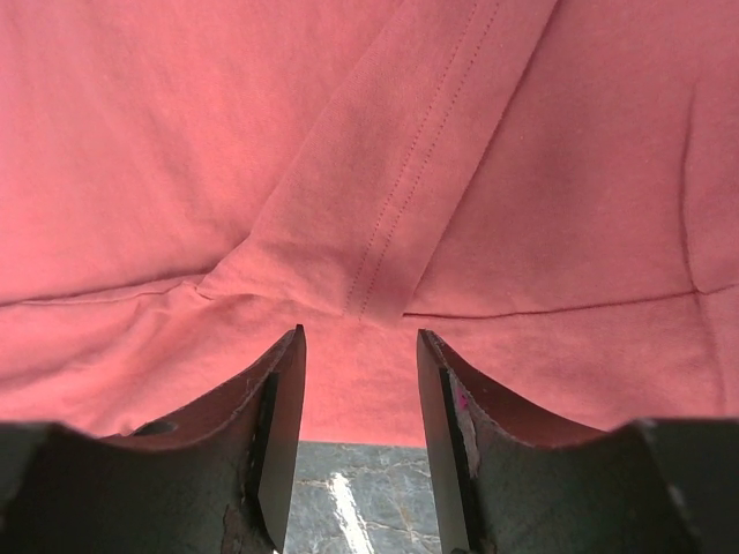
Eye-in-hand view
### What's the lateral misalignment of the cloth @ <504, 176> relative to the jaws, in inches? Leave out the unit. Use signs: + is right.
2.0

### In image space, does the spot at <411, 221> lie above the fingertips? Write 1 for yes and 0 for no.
1

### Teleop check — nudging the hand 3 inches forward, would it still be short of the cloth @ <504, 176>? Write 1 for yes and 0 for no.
0

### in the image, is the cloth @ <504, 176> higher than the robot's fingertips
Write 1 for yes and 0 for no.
1

